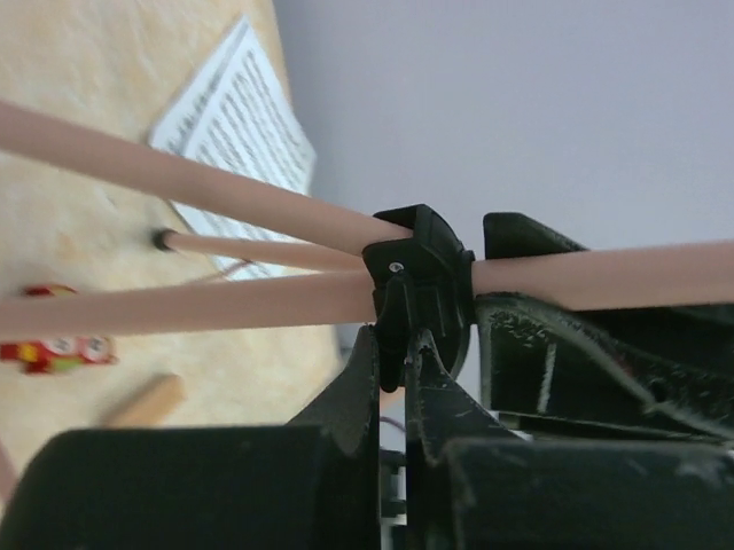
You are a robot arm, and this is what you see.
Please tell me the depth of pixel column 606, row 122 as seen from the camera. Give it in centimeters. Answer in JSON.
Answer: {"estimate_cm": 65.9}
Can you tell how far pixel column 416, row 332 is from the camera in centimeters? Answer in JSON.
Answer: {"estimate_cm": 13.9}
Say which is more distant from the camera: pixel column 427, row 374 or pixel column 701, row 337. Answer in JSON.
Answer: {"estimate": "pixel column 701, row 337"}
